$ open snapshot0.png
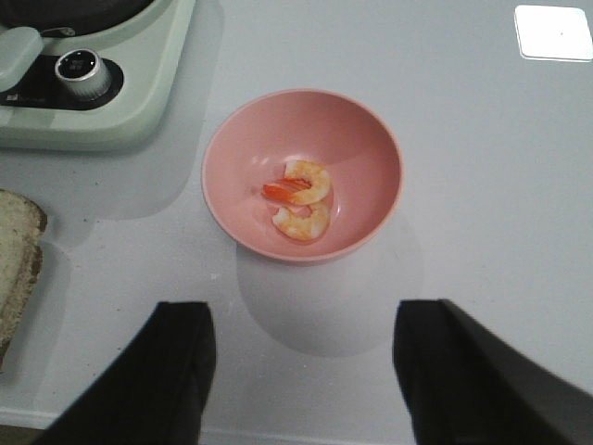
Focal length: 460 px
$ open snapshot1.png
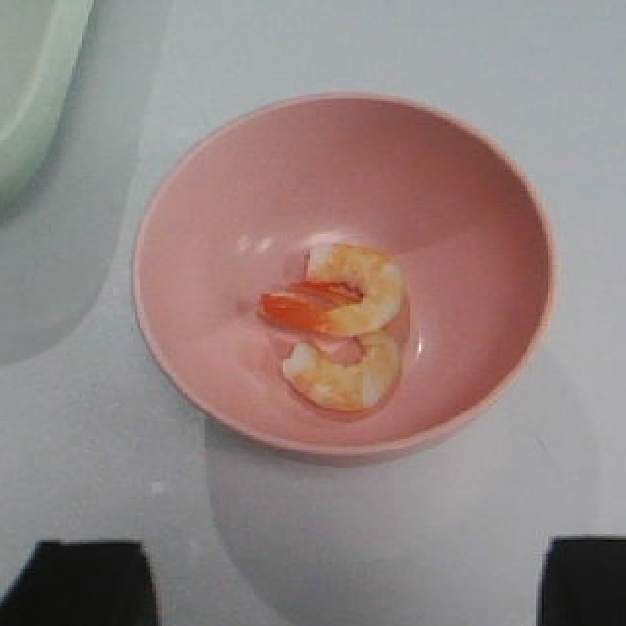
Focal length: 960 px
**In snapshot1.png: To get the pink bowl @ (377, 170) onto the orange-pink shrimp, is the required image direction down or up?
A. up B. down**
B

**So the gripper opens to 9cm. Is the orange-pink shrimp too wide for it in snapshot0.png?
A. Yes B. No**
B

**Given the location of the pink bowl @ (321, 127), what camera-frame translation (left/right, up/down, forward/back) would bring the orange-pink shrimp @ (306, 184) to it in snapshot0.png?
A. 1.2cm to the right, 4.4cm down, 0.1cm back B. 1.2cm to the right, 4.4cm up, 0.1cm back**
B

